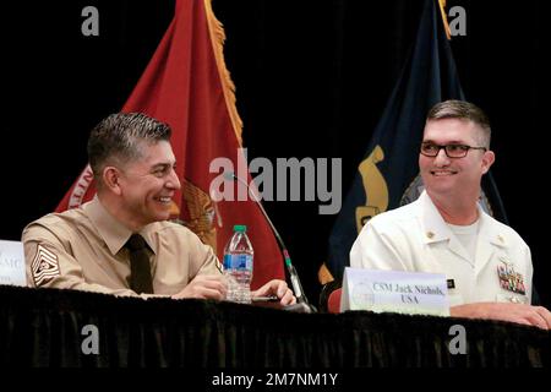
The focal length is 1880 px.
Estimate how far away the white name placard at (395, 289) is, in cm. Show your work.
Edge pixels: (341, 289), (447, 294)
Physical size ≈ 27.1 cm
Size in the image = sqrt((447 - 341)^2 + (294 - 289)^2) = 106 px
Depth = focal length * physical size / size in the image = 1880 * 27.1 / 106 = 480.6 cm
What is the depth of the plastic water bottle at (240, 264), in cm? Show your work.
Edge pixels: (239, 224), (236, 302)
Physical size ≈ 24.6 cm
Size in the image = sqrt((239 - 236)^2 + (302 - 224)^2) = 78 px
Depth = focal length * physical size / size in the image = 1880 * 24.6 / 78 = 592.9 cm
